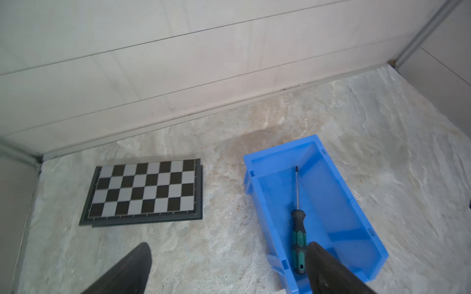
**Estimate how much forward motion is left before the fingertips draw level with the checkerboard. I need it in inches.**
8.9

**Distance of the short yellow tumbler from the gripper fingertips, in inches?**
not found

